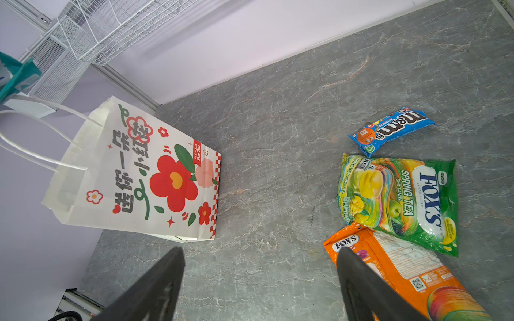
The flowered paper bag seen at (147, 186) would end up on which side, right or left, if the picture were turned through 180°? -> right
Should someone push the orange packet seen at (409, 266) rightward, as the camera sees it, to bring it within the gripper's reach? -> no
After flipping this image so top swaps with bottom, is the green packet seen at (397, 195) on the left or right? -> right
